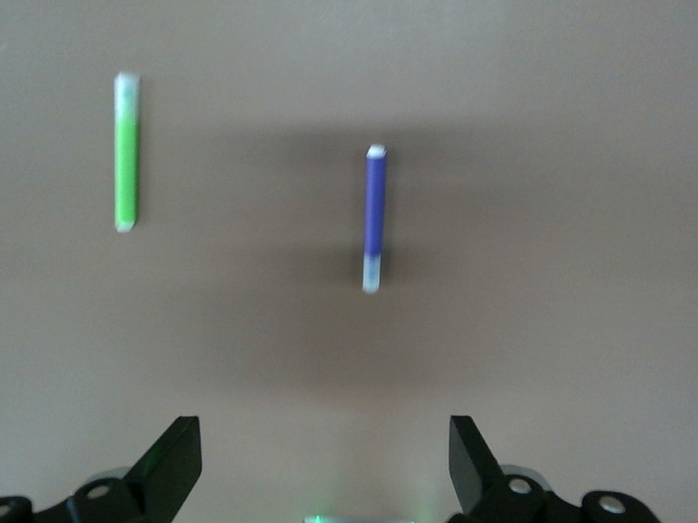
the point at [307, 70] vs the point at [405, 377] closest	the point at [307, 70]
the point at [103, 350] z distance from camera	45.6 centimetres
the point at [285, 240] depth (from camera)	38.9 centimetres
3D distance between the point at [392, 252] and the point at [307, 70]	16.8 centimetres
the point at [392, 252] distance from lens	38.9 centimetres
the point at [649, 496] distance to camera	50.9 centimetres
